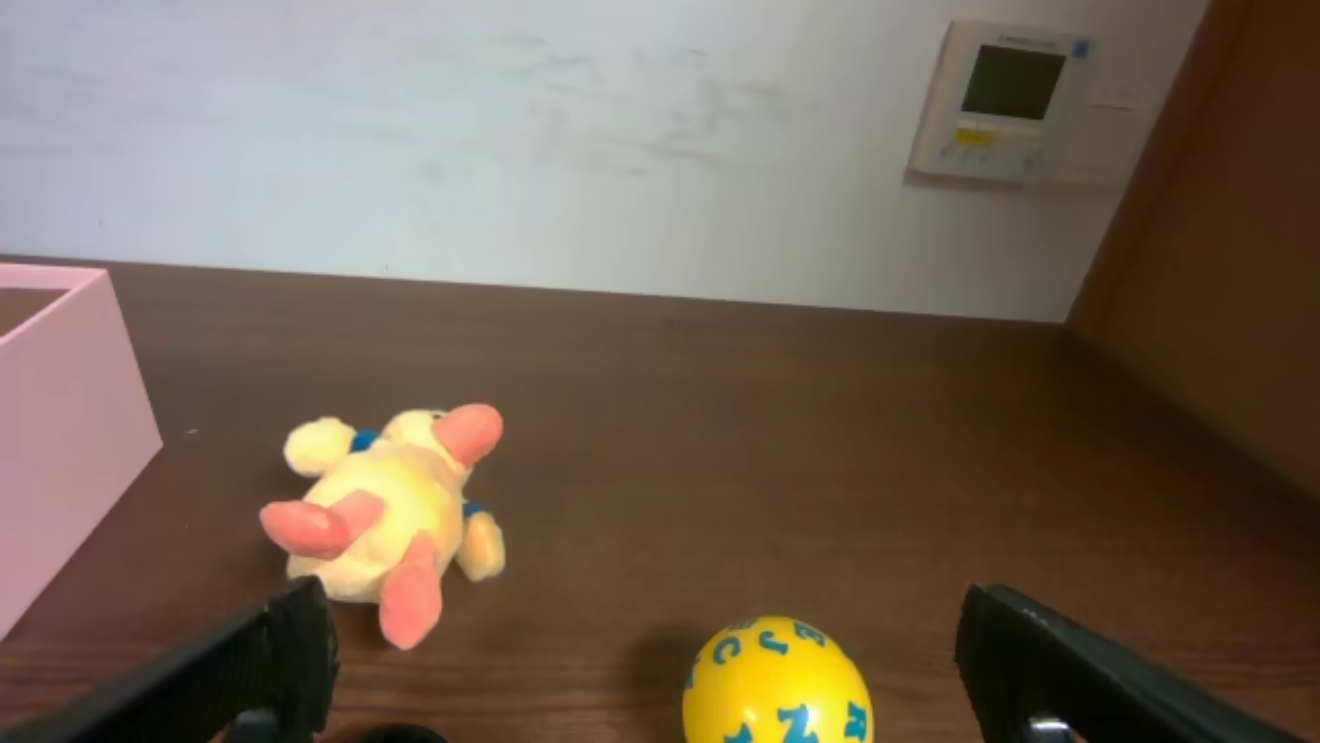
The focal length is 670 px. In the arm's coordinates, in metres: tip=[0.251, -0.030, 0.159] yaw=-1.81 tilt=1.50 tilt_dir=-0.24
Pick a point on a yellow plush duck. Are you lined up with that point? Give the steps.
Yellow plush duck: pixel (392, 517)
Where the gripper would land, going straight down: below the picture
Offset right in the picture ≈ -0.094 m
Offset up in the picture ≈ 0.139 m
Picture right, in the arm's axes = (cos(yaw), sin(yaw)) = (cos(-1.81), sin(-1.81)) = (-0.237, -0.972)
Picture up, in the arm's axes = (-sin(yaw), cos(yaw)) = (0.972, -0.237)
Move = offset right × picture right + offset up × picture up = -0.094 × (-0.237, -0.972) + 0.139 × (0.972, -0.237) = (0.157, 0.058) m
Target = tip + move = (0.251, -0.030) + (0.157, 0.058) = (0.408, 0.028) m
Length of the move = √(0.157² + 0.058²) = 0.167 m
Lined up (within 0.02 m)? 0.167 ≥ 0.02, so no
